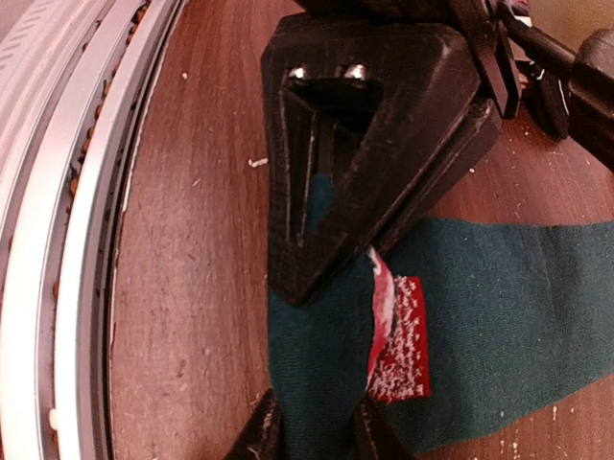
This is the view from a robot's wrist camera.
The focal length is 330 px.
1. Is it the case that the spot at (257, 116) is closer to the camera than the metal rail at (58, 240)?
no
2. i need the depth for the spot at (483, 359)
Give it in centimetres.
about 10.5 cm
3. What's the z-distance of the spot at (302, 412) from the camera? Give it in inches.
about 3.0 in
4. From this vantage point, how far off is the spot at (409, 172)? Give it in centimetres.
about 7.4 cm
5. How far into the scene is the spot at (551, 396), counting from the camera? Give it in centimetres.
about 10.5 cm
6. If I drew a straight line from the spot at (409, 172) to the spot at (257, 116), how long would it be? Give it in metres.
about 0.086 m
